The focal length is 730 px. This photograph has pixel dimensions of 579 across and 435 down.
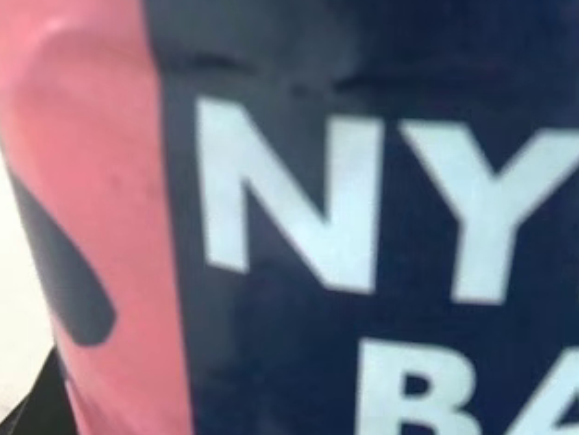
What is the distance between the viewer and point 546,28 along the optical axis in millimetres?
35

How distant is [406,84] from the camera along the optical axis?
3.6cm

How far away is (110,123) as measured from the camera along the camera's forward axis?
0.138 ft

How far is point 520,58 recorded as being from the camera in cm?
3.5

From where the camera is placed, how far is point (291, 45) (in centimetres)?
3.7

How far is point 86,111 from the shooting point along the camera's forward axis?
0.04 meters

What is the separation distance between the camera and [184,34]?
0.04 m

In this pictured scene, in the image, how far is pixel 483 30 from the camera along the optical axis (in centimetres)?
3.5

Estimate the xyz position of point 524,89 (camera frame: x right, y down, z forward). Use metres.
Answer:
(0.012, -0.006, 0.036)

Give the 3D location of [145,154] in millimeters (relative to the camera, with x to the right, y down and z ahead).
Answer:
(-8, -4, 42)

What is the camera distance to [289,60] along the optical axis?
37 millimetres
